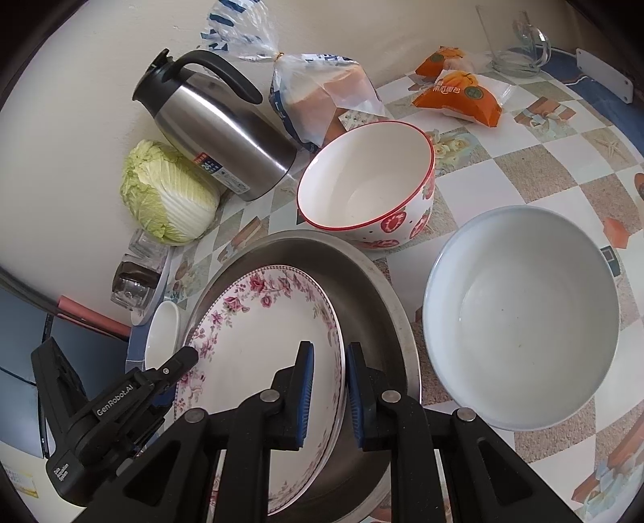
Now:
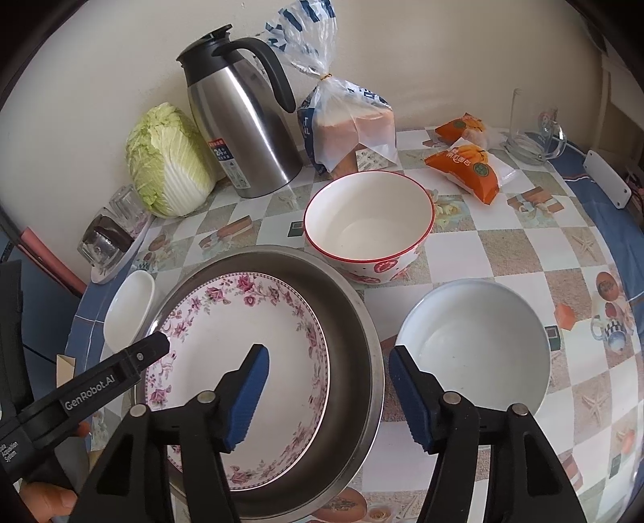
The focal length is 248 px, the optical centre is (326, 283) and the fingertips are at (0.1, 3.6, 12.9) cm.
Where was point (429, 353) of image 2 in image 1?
[471, 312]
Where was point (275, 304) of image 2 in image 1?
[289, 296]
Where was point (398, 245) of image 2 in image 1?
[402, 194]
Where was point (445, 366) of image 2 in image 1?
[494, 323]
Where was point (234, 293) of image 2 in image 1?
[250, 297]
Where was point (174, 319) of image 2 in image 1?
[198, 339]
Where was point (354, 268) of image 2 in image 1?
[360, 234]
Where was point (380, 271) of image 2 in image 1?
[391, 230]
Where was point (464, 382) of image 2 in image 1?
[520, 338]
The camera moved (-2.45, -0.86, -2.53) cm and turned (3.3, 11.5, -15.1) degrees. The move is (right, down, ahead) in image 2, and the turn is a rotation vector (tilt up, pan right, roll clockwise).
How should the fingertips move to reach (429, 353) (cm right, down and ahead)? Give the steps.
In image 1: (471, 312)
Lens distortion: too large to triangulate
Estimated depth ≈ 16.6 cm
Right of the camera ≈ 7.6 cm
Down from the camera ≈ 5.2 cm
Offset = (right, down, depth) − fingertips = (7.6, 5.2, 16.6) − (0.1, 3.6, 12.9) = (7.5, 1.6, 3.7) cm
Between the fingers? no
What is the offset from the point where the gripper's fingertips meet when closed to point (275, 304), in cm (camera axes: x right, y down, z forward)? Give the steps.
In image 1: (289, 296)
Lens distortion: small
Without the rotation = (289, 296) rotated by (-3.3, -11.5, 15.1) degrees = (232, 294)
Parallax in x = 232 − 275 = -43 px
Pixels from centre = 232 − 326 = -94 px
Depth = (focal length × move right − pixels from centre × move ahead) ÷ parallax = (248 × (-2.45) − (-94) × (-2.53)) ÷ (-43) = (-607.6 − 237.82) ÷ (-43) = -845.42 ÷ (-43) = 19.7 cm
Right of the camera = (x − centre x) × depth ÷ focal length = (275 − 326) × 19.7 ÷ 248 = -4.1 cm
Down from the camera = (y − centre y) × depth ÷ focal length = (304 − 283) × 19.7 ÷ 248 = 1.7 cm
Offset = (right, down, depth) − fingertips = (-4.1, 1.7, 19.7) − (0.1, 3.6, 12.9) = (-4.2, -1.9, 6.8) cm
Between the fingers? no
